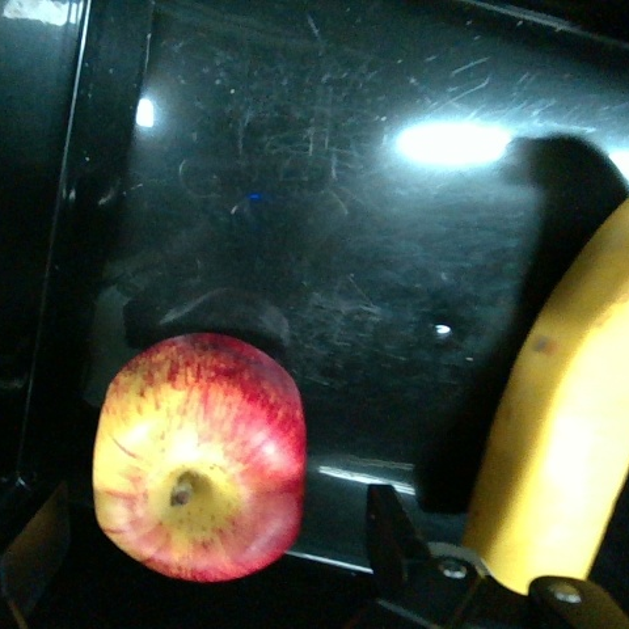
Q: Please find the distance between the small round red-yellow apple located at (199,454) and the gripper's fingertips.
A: 1.5 inches
